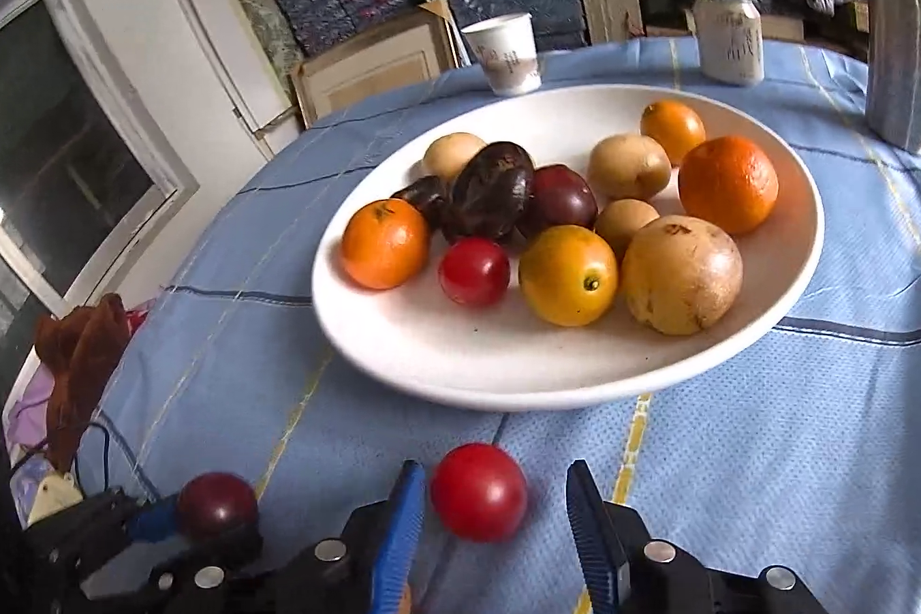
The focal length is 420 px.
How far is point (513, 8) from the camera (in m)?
0.907
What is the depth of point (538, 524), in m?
0.132
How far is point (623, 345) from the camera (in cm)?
15.1
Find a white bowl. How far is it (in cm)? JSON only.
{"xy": [496, 358], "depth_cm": 16.5}
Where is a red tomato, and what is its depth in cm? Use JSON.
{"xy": [477, 486], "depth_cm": 12.0}
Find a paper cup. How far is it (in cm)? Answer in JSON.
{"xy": [503, 43], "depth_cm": 32.3}
